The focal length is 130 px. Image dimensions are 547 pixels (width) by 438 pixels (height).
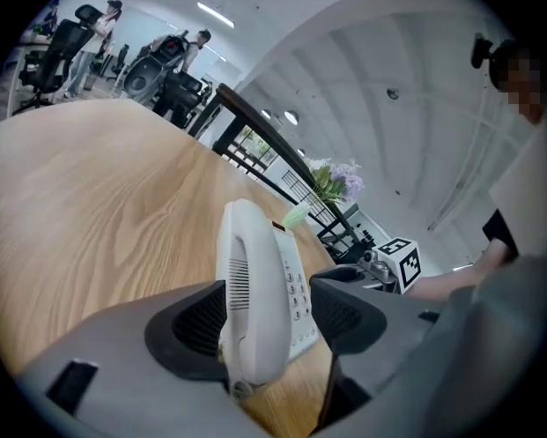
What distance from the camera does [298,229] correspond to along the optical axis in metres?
0.63

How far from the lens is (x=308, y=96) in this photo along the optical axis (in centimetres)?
330.9

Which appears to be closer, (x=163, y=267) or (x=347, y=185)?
(x=163, y=267)

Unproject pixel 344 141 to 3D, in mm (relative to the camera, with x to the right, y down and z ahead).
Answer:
(2757, -2976, 4347)

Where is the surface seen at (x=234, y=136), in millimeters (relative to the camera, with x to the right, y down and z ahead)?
(-186, -401, 567)

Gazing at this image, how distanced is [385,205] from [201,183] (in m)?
5.87

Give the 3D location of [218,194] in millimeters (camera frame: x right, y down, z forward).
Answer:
(-138, -62, 318)

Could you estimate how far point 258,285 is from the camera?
0.353 feet

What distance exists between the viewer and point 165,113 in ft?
3.66

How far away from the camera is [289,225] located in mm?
495

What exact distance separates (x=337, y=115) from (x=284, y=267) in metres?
5.09

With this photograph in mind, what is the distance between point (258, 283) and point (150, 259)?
121 mm

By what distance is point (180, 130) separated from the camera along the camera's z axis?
40.6 centimetres

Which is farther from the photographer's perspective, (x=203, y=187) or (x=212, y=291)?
(x=203, y=187)

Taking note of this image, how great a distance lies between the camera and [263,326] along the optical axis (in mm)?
91

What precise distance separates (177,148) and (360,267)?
549 millimetres

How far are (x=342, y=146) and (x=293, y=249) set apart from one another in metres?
6.09

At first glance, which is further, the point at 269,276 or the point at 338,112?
the point at 338,112

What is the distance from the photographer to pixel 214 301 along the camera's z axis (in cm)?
7.3

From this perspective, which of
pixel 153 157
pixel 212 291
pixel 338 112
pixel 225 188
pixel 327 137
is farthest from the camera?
pixel 327 137

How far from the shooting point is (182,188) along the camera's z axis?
0.23 metres

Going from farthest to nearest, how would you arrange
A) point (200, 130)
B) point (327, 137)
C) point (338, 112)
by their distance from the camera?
point (327, 137) → point (338, 112) → point (200, 130)

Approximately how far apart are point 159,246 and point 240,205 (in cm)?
11.4
